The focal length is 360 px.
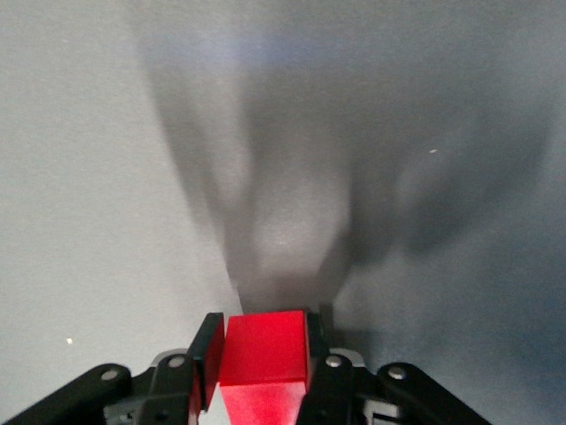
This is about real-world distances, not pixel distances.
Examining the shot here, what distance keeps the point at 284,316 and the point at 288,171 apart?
62 millimetres

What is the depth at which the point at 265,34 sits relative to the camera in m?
0.113

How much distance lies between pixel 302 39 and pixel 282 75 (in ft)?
0.041

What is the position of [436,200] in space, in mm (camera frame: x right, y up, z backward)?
(57, 4, -135)

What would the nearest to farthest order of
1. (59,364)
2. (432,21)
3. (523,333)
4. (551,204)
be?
1. (432,21)
2. (551,204)
3. (523,333)
4. (59,364)

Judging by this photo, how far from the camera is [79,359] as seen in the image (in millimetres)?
205

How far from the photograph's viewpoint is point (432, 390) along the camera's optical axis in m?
0.101

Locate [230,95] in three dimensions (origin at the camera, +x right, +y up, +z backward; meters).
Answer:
(-0.018, 0.040, -0.123)

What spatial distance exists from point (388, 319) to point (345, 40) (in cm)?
12.1

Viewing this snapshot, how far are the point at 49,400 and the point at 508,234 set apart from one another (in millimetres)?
164

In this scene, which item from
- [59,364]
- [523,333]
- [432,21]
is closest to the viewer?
[432,21]

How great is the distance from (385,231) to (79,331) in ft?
0.553

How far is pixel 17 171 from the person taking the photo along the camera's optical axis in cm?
14.6

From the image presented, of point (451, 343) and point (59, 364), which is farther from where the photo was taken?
point (59, 364)

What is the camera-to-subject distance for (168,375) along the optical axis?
0.112 meters

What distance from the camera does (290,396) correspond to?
13.1cm

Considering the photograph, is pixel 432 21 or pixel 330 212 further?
pixel 330 212

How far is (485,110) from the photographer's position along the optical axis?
0.118m

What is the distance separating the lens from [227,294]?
16.9 centimetres

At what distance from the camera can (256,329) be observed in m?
0.148

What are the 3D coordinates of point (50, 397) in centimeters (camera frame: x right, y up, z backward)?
(-6.6, -5.3, -10.1)

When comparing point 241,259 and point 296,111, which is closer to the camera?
point 296,111

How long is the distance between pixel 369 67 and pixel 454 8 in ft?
0.092
